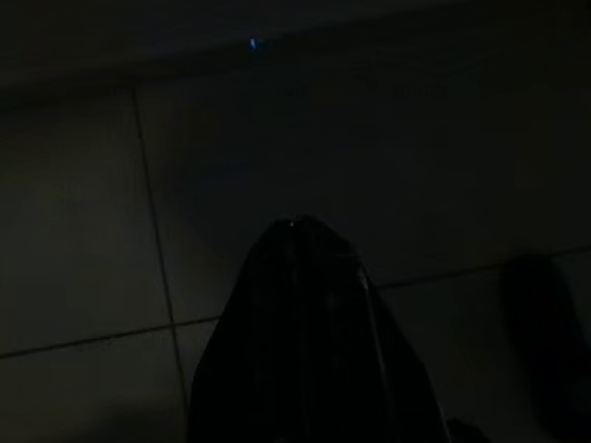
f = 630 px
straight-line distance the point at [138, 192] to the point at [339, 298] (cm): 59
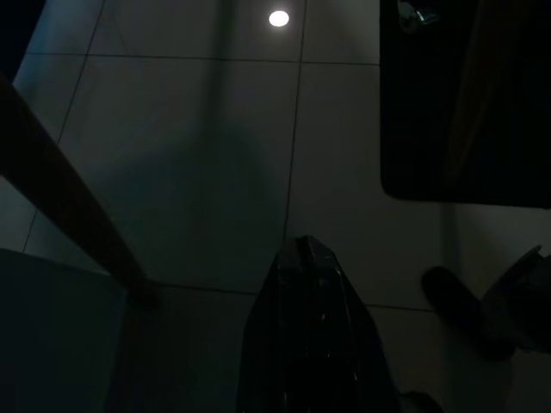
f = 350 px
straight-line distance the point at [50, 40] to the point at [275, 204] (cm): 79
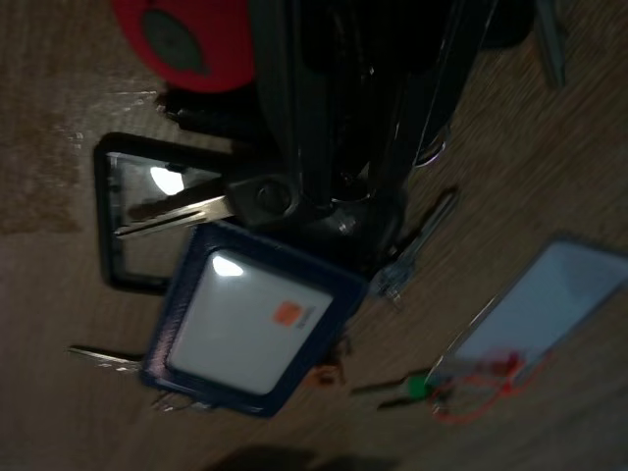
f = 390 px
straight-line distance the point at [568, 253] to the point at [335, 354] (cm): 12
